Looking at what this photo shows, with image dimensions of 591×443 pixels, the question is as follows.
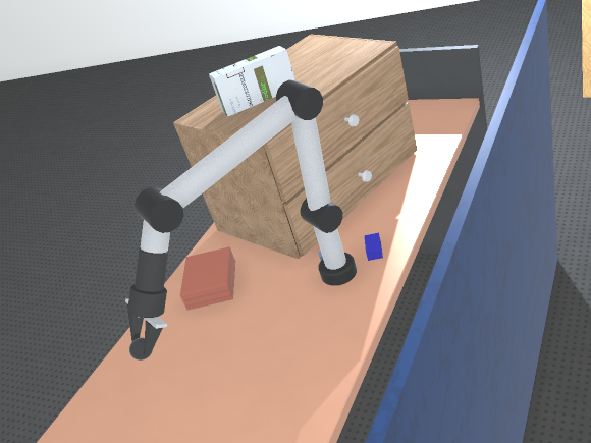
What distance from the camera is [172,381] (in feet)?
4.35

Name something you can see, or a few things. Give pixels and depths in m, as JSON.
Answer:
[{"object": "block", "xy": [373, 246], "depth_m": 1.455}, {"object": "box", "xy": [252, 80], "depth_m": 1.485}]

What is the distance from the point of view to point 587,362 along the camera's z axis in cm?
182.7

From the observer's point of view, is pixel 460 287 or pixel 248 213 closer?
pixel 460 287

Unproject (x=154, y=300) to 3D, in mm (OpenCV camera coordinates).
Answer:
(-240, 136, 1185)

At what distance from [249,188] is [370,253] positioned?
0.30 m

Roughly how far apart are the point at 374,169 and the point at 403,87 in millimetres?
218

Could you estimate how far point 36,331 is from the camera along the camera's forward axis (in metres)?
2.62

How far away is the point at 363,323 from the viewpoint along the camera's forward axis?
131.1 centimetres

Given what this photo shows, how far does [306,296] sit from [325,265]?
77 millimetres

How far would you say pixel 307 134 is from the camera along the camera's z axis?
124.3 cm

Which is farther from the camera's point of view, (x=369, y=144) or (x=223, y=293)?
(x=369, y=144)

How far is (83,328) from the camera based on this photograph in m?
2.56

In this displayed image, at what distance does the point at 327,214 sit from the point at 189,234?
164.9cm

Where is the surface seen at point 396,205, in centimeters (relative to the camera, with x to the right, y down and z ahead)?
(24.2, -3.9, 160.1)

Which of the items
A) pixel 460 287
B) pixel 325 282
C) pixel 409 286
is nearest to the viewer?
pixel 460 287

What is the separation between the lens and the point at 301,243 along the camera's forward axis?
4.947ft

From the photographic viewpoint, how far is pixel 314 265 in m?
1.50
